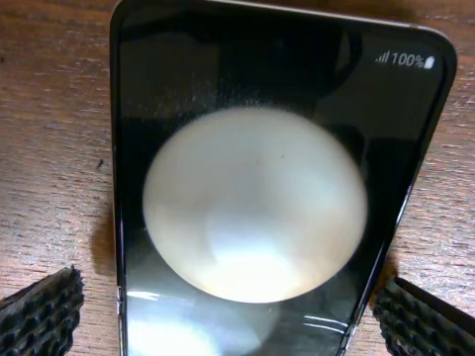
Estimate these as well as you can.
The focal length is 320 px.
The camera is separated from the phone near (210, 55) by 7 centimetres.
Lining up the fingers on the phone near (210, 55) means moving them 0 centimetres left and 7 centimetres up.
